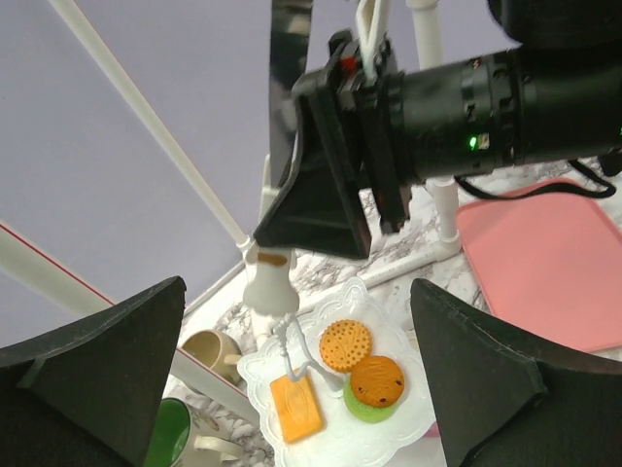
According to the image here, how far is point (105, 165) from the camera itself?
593 millimetres

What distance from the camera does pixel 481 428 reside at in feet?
0.288

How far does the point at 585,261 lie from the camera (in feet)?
1.881

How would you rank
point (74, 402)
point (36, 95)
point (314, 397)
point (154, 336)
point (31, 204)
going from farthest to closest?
point (31, 204) > point (36, 95) > point (314, 397) > point (154, 336) > point (74, 402)

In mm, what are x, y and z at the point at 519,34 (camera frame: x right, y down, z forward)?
(81, -80, 148)

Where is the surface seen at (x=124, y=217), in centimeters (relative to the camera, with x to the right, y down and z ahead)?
(-32.5, -3.6, 65.0)

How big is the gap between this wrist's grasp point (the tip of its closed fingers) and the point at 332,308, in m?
0.228

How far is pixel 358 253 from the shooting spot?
0.721 ft

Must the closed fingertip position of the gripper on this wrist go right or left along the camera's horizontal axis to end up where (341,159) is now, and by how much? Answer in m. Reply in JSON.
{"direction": "right", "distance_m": 0.019}

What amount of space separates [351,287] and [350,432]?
0.421 feet

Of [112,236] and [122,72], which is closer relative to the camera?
[122,72]

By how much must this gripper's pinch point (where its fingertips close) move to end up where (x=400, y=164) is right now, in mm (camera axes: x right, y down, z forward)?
(50, -56, 43)

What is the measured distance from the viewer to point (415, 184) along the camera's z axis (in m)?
0.206

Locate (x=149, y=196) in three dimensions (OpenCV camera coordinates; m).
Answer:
(-0.285, -0.073, 0.656)

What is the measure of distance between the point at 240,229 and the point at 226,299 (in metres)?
0.147

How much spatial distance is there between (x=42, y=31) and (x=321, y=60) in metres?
0.447

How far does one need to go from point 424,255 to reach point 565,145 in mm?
496

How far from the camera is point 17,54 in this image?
18.61 inches

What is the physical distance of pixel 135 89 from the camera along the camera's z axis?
21.53 inches

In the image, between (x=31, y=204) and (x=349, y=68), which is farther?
(x=31, y=204)

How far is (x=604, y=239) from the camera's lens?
0.583 m

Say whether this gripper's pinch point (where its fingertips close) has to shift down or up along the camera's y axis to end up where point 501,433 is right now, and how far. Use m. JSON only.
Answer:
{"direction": "down", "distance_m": 0.022}

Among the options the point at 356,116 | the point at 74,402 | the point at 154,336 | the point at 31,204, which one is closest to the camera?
the point at 74,402

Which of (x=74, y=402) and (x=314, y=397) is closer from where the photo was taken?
(x=74, y=402)

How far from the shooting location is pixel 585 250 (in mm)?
584

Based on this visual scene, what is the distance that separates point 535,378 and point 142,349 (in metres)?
0.100

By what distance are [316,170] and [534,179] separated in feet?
2.138
